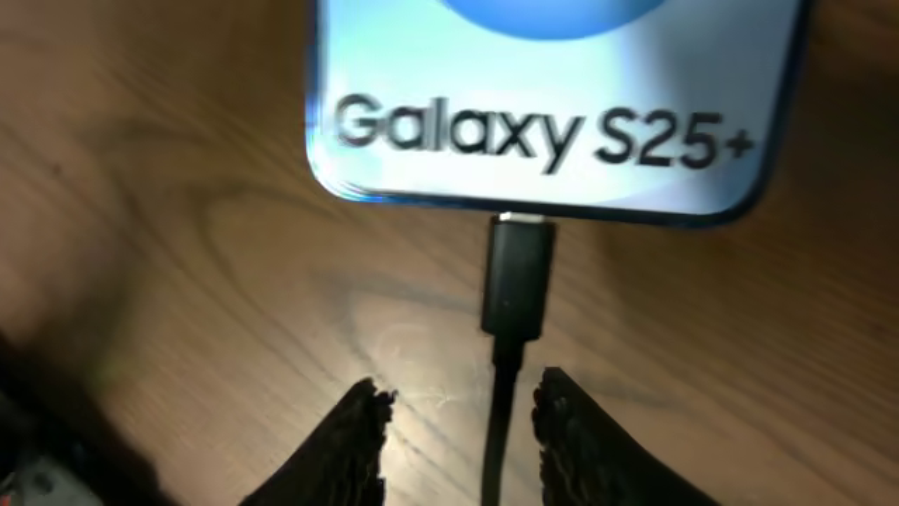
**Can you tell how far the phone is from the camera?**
Roughly 0.067 metres.

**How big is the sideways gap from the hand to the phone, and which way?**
Right by 0.008 metres.

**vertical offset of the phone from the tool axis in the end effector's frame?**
Up by 0.065 metres.

